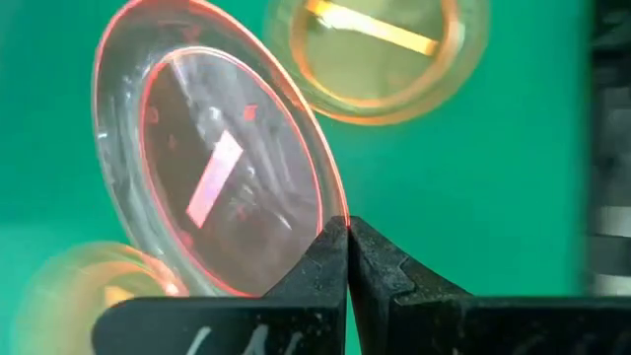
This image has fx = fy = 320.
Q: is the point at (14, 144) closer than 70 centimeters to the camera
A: Yes.
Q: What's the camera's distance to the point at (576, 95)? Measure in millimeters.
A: About 227 millimeters.
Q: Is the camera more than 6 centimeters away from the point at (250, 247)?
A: Yes.
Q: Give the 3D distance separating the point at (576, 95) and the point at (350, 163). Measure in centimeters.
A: About 16.9 centimeters.
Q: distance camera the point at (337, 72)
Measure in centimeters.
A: About 25.4 centimeters.
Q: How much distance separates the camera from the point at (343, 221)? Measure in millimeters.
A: About 102 millimeters.
